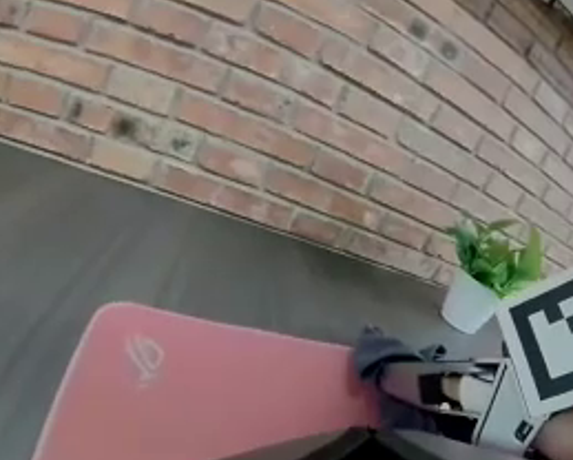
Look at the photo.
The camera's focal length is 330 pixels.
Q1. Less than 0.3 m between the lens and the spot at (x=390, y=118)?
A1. No

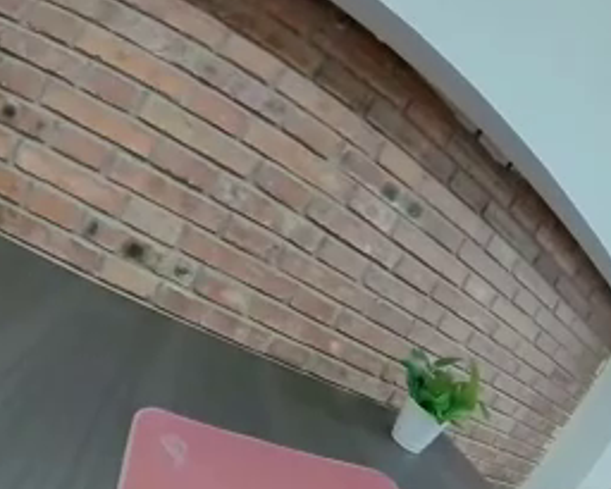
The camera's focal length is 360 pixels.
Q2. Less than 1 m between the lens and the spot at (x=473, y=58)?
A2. Yes

